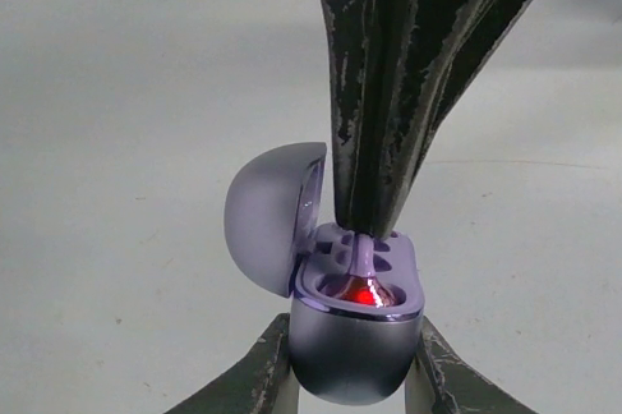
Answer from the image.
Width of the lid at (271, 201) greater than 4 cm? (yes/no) No.
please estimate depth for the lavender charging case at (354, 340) 10.7 cm.
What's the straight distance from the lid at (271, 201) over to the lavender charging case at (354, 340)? 3.2 cm.
